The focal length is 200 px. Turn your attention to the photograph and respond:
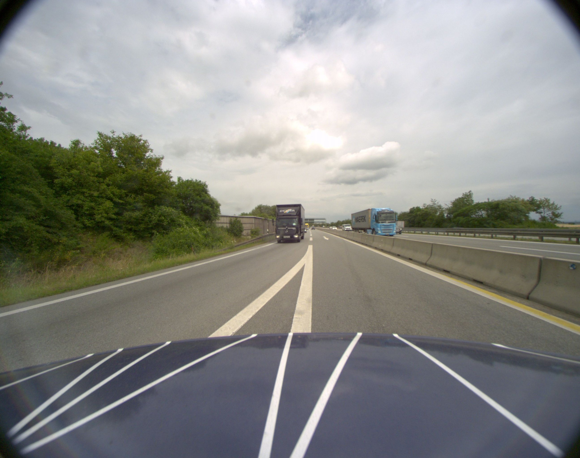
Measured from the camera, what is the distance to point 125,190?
42.1ft

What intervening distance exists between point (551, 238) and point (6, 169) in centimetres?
2960

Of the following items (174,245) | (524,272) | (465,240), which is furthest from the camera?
(465,240)

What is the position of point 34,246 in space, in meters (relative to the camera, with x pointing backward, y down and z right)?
(-7.79, 0.58, -9.81)

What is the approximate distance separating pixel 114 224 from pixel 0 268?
693 cm

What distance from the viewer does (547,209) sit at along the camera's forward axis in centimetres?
4664

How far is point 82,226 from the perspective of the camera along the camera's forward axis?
1156 centimetres

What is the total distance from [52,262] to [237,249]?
28.9ft

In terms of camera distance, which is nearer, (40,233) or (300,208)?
(40,233)

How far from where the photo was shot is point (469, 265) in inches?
217

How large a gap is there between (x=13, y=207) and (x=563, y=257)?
22.8 metres

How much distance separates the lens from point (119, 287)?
6.18 meters

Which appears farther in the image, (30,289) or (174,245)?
(174,245)

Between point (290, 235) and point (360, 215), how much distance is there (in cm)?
1983

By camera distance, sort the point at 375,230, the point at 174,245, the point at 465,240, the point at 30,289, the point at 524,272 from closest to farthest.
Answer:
the point at 524,272, the point at 30,289, the point at 174,245, the point at 465,240, the point at 375,230

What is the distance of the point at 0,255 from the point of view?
7.39m

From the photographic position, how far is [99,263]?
9993 millimetres

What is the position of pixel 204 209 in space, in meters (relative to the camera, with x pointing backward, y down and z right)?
(-17.16, -1.82, -7.33)

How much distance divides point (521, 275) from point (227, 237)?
765 inches

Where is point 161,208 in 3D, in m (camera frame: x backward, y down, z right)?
(-13.90, -1.58, -8.86)

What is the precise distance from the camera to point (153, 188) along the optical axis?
44.6 ft

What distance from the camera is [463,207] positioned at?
201 feet
